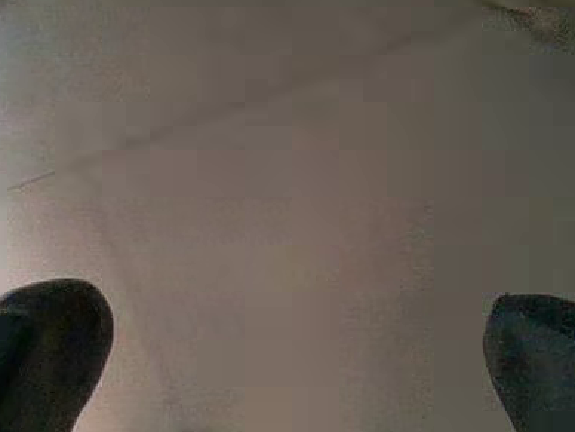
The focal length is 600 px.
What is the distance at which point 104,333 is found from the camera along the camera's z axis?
100 mm

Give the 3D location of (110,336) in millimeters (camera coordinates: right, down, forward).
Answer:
(-32, 22, 105)

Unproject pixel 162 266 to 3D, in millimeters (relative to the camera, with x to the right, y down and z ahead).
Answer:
(-132, 53, 623)

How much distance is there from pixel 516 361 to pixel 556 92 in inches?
36.32

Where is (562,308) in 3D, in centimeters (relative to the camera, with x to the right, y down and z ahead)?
(4.0, 1.3, 8.9)

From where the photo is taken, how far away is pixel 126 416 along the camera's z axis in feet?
1.943

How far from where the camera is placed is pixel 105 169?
0.644 metres

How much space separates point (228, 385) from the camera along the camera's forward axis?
61.4 centimetres

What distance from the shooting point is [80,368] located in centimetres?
8.7

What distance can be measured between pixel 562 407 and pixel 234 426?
567mm

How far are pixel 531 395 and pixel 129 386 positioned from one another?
0.566 m

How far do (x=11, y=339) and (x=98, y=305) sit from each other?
0.032 m

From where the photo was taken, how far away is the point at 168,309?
613mm

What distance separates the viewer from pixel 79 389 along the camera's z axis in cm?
8.6

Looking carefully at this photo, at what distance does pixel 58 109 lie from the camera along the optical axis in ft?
2.157

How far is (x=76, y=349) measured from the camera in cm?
8.5
